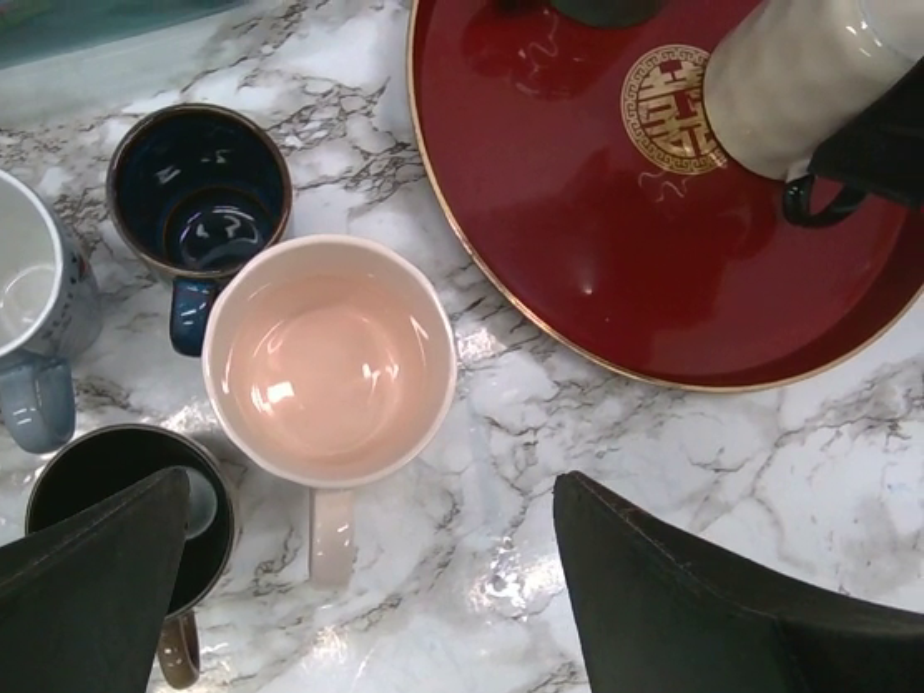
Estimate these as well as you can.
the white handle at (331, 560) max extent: 3.5 cm.
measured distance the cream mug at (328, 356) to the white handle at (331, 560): 11.1 cm.
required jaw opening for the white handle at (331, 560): 1.5 cm.
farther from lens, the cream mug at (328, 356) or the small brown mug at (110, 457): The cream mug.
